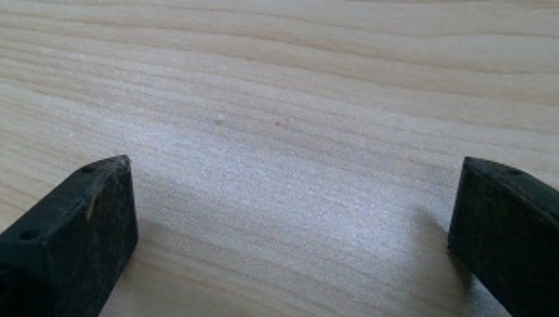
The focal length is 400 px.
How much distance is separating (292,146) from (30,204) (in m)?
0.073

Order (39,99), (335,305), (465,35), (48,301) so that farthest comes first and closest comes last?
(465,35), (39,99), (335,305), (48,301)

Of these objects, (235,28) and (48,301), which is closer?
(48,301)

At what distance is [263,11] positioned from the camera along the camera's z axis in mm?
139

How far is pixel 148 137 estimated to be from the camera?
0.372 ft

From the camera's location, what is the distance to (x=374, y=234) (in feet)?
0.338

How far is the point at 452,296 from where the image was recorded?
0.317ft

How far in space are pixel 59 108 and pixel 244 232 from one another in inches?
2.71

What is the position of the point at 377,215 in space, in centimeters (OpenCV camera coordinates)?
(2.6, 1.5, 10.5)

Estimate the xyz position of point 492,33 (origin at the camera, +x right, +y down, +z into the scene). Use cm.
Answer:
(7.2, -4.3, 13.9)

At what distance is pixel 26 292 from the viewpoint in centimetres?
5.5

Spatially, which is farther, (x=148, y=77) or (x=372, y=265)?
(x=148, y=77)

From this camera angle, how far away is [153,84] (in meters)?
0.122

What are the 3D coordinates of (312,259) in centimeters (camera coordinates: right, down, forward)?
(0.8, 2.5, 9.9)

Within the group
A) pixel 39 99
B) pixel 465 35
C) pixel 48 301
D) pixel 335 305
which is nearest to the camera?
pixel 48 301

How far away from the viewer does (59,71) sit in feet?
0.404

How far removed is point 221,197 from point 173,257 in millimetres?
20

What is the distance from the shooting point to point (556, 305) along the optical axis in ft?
0.216

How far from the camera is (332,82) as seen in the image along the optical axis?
12.6 cm

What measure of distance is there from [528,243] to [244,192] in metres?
0.064

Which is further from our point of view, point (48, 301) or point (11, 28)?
point (11, 28)

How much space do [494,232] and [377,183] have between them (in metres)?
0.035
